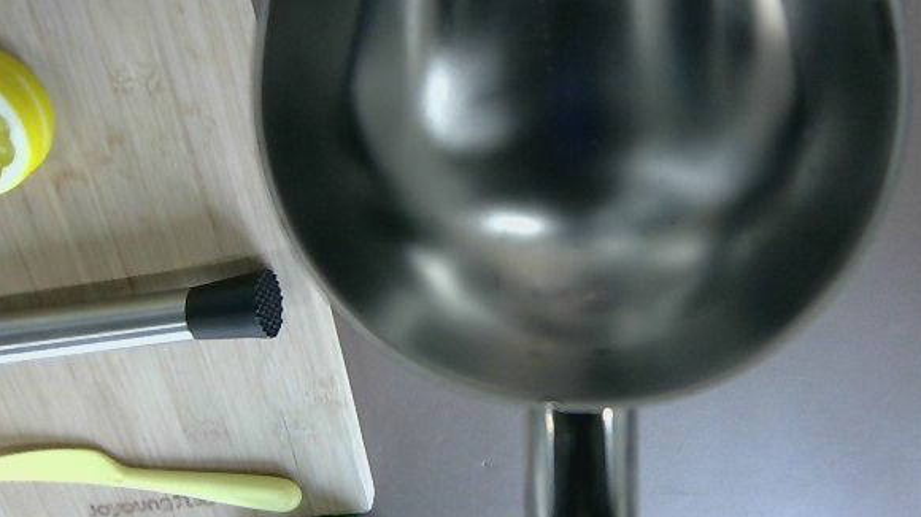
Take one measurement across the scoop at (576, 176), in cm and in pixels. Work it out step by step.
True span: about 15.5 cm
Edge pixels: (270, 176), (890, 176)
Span in pixels = 890 - 270 = 620 px
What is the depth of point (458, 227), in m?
0.151
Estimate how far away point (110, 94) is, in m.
0.315
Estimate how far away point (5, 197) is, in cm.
33.1
